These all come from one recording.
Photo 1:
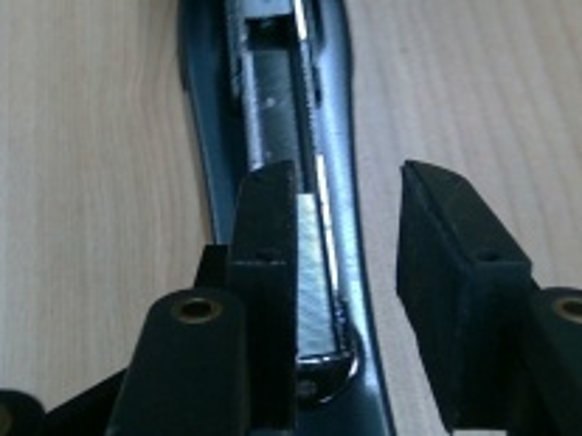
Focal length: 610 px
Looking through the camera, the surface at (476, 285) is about 0.072 metres away.
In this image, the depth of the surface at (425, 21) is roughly 0.200 metres.
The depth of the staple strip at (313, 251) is 0.136 metres.
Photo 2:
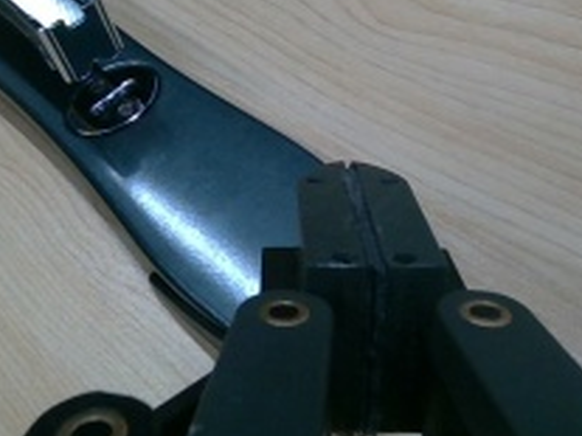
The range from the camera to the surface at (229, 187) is 0.151 metres.
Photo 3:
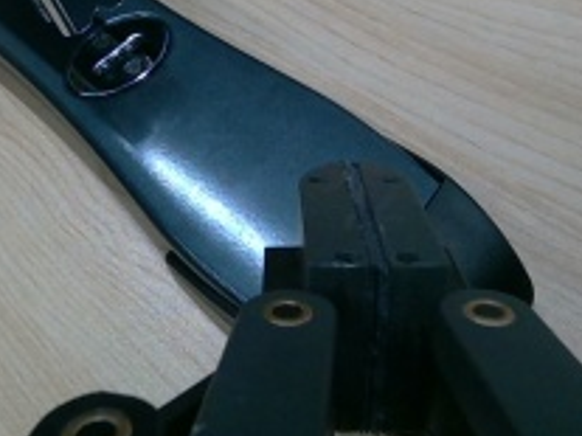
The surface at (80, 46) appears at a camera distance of 0.152 metres.
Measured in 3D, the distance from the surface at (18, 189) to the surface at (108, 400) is 0.107 metres.
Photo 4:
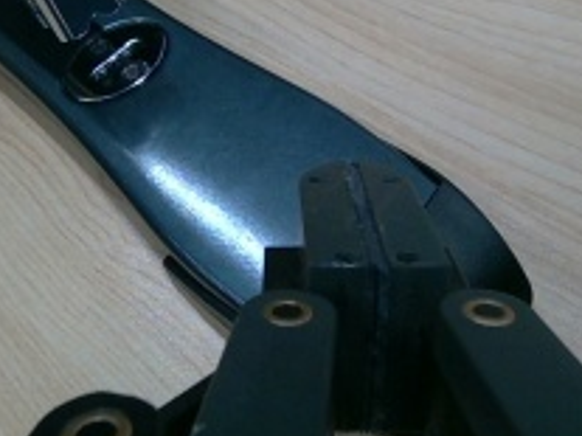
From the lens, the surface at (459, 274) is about 0.080 metres away.
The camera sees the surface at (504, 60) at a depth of 0.151 metres.
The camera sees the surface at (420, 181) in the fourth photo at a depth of 0.107 metres.
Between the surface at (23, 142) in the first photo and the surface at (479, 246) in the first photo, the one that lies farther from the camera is the surface at (23, 142) in the first photo.
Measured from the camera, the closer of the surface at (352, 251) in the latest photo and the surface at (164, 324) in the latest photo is the surface at (352, 251) in the latest photo.
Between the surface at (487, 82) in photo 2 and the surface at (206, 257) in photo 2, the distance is 0.098 metres.
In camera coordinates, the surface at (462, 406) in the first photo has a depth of 0.078 metres.
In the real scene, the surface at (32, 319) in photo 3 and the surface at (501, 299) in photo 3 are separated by 0.104 metres, point to point.
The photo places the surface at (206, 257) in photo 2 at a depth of 0.142 metres.
